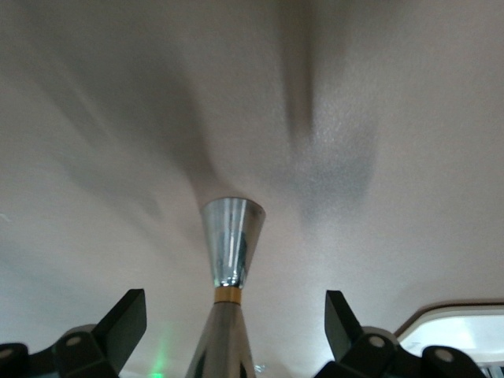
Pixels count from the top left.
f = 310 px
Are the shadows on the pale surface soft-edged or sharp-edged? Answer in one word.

Soft

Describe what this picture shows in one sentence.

A shiny metal double-cone jigger with a gold-coloured band at its waist stands or lies against a plain pale surface, with two black gripper fingers at the bottom and part of a white, brown-edged object at the right.

in gripper frame, up/down to the steel jigger seen at x=230, y=250?

0.029m up

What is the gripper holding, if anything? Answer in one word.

Nothing

Give the horizontal offset in the image from the fingertips to the steel jigger seen at x=230, y=250.

0.003m left

